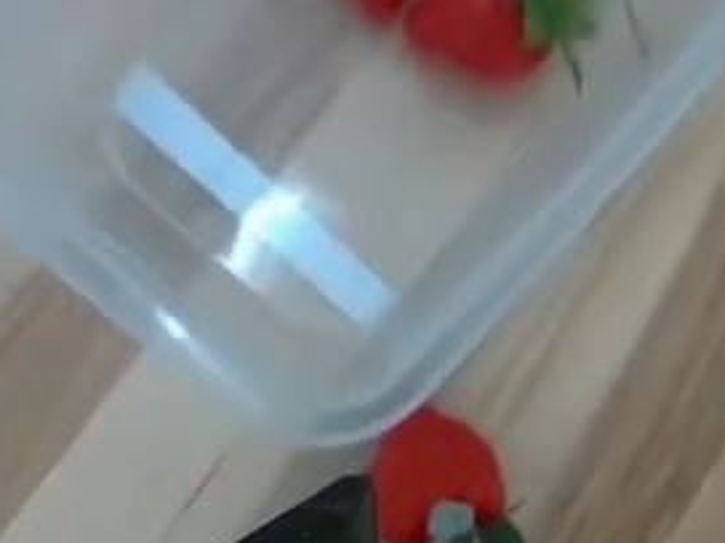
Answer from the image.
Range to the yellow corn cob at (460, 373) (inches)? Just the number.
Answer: not in frame
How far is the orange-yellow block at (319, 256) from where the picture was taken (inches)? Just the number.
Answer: can't see any orange-yellow block
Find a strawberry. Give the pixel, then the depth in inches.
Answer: (438, 480), 7.3 in
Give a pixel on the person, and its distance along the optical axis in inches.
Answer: can't see any person
